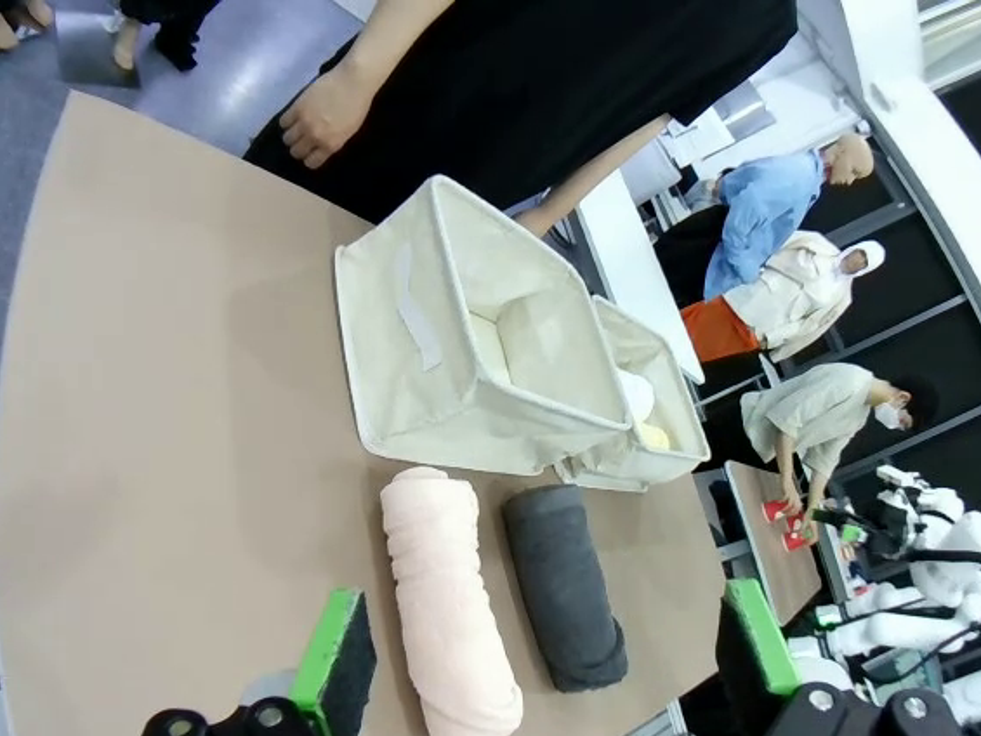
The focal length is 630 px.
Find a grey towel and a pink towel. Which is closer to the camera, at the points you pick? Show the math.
Grey towel: at (566, 580), depth ≈ 58.4 cm
Pink towel: at (445, 610), depth ≈ 43.5 cm
Comparison: 43.5 < 58.4
Closer: pink towel
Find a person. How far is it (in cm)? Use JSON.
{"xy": [556, 87], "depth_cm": 62.4}
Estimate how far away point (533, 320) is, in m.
0.754
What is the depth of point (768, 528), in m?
2.231
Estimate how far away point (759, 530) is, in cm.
212.0
